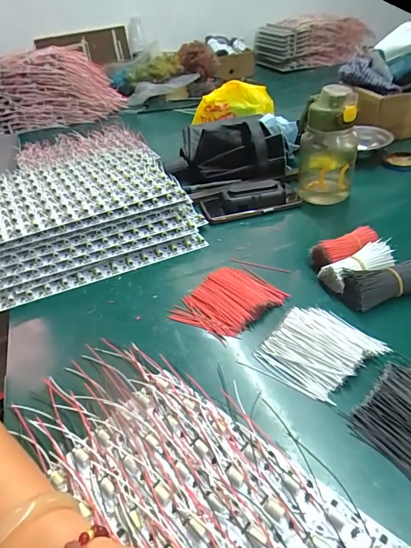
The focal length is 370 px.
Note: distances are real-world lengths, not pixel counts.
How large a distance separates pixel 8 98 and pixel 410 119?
101.1cm

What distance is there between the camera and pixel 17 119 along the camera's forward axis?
105.4 centimetres

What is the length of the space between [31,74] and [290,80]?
0.749 metres

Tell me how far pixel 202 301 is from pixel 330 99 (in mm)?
361

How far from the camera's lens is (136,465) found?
29.1cm

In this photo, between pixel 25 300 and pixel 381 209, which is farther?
pixel 381 209

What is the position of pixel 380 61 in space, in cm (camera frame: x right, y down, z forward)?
(35.6, -43.0, 74.8)

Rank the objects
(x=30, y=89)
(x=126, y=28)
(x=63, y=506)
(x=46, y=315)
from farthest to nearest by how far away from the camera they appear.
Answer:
(x=126, y=28) > (x=30, y=89) > (x=46, y=315) > (x=63, y=506)

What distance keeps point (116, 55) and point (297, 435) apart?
1.395m

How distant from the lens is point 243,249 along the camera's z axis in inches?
21.03

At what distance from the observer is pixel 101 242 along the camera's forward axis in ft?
1.693

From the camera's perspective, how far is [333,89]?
0.525m

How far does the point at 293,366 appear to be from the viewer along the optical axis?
0.360m

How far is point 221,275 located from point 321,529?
27.9cm

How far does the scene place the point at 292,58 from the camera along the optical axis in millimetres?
1231

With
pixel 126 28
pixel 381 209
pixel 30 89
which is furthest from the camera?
pixel 126 28

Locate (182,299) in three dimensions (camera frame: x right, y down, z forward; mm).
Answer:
(-29, 32, 454)

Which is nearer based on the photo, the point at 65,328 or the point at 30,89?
the point at 65,328

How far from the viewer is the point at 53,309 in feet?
1.551

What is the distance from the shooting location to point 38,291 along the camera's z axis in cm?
48.1

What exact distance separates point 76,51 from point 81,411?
3.475ft

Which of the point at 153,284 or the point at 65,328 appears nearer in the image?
the point at 65,328

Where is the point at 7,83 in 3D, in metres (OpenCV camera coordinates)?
(-0.539, -0.517, 1.002)
